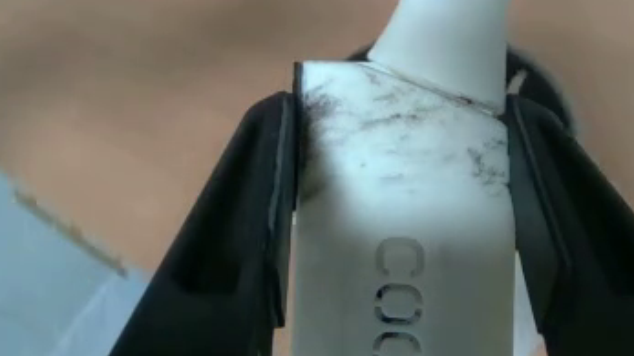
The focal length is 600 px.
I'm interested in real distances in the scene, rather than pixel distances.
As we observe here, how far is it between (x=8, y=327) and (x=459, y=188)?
147.9cm

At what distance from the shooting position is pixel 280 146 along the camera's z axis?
0.369 feet

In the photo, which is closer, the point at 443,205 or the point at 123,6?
the point at 443,205

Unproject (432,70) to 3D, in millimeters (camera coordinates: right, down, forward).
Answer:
(25, -23, 125)

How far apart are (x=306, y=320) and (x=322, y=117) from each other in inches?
1.65

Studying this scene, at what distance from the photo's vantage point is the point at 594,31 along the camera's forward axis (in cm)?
51.1

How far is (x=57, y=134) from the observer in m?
0.639

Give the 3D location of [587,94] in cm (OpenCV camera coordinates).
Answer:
(22.8, -7.1, 48.5)

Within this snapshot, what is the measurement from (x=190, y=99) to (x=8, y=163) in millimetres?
202

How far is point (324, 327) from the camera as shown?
0.123m

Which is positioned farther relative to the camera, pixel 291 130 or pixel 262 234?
pixel 291 130

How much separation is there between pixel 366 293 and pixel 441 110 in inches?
1.60

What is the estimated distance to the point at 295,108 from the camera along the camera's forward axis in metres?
0.128

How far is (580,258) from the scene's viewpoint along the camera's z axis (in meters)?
0.087

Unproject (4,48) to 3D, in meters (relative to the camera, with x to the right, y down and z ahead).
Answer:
(-0.377, -0.159, 0.734)

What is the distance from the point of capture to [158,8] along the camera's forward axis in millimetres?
697

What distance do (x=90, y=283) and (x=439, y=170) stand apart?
1.459 m

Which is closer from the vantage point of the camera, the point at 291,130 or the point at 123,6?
the point at 291,130

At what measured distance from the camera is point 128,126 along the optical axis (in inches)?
24.28

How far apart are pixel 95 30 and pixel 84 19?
29 millimetres

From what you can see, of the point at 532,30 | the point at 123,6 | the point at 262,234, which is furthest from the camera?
the point at 123,6

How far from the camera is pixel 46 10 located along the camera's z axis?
0.753 m

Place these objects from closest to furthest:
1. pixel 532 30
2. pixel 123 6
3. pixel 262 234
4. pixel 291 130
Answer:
1. pixel 262 234
2. pixel 291 130
3. pixel 532 30
4. pixel 123 6
